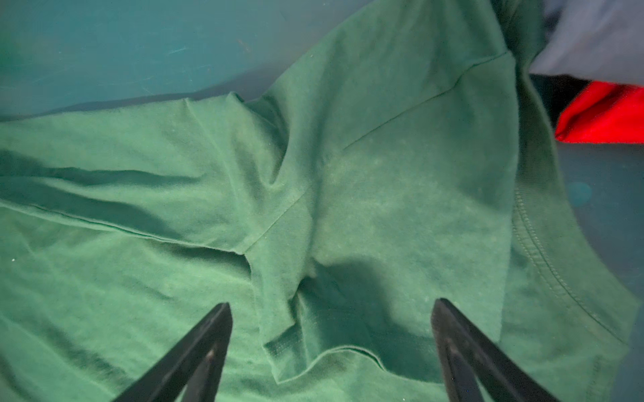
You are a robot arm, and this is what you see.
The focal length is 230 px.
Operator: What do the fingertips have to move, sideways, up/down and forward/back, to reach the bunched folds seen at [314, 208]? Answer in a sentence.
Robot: From the current fingertip position, the bunched folds seen at [314, 208] is reached by moving 0.2 inches left, 0.0 inches up and 3.1 inches forward.
